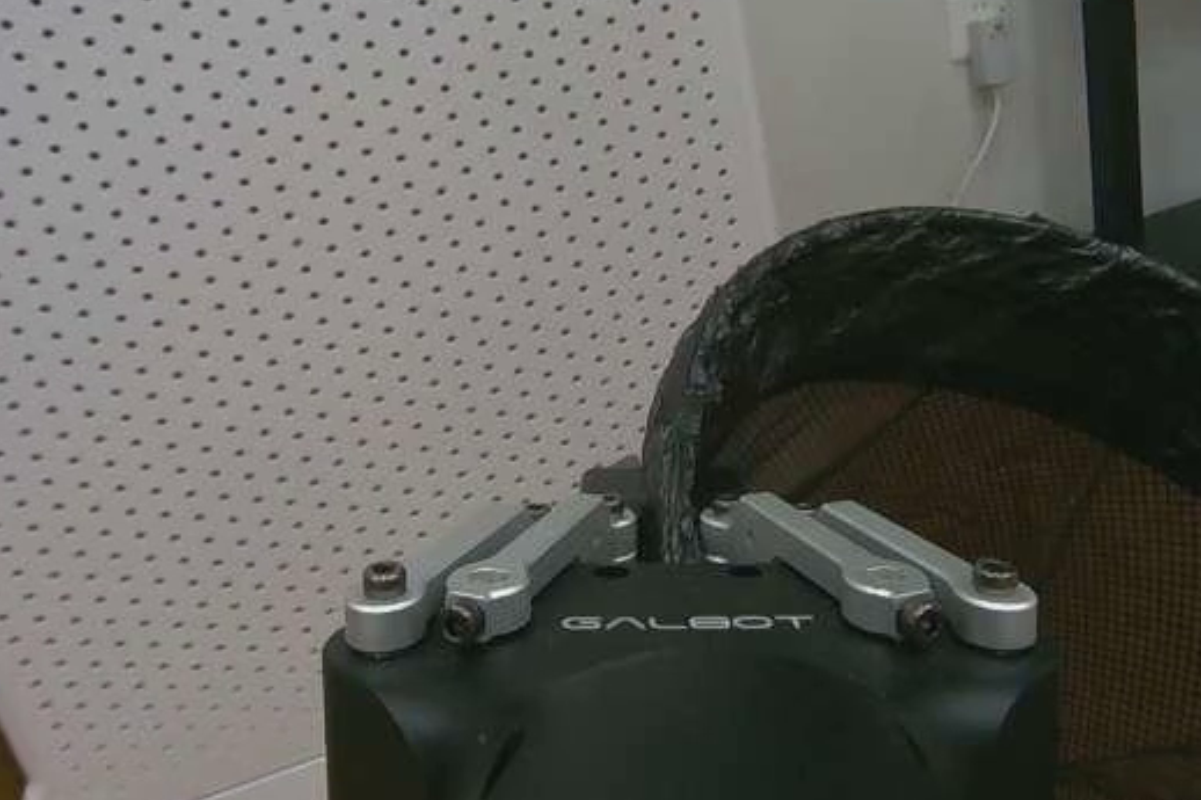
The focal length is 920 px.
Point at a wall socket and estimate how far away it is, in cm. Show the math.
Location: (981, 5)
Edges: (949, 28), (1008, 16)
Size in pixels = sqrt((1008 - 949)^2 + (28 - 16)^2) = 60 px
Real size: about 8.0 cm
Depth = focal length * real size / size in pixels = 920 * 8.0 / 60 = 122.7 cm
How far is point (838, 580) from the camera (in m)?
0.159
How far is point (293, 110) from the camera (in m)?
0.497
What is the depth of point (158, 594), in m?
0.541
